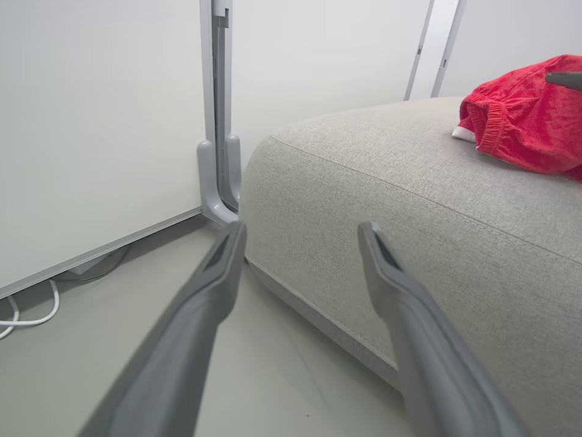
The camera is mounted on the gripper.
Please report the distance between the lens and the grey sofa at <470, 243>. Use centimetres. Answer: 27.0 cm
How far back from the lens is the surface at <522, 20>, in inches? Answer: 38.5 in
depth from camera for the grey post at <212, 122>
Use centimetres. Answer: 66.7 cm
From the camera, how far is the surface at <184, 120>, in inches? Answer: 24.1 in
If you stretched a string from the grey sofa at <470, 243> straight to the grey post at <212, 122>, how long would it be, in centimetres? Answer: 57.9 cm
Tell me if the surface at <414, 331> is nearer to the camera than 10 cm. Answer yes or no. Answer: Yes
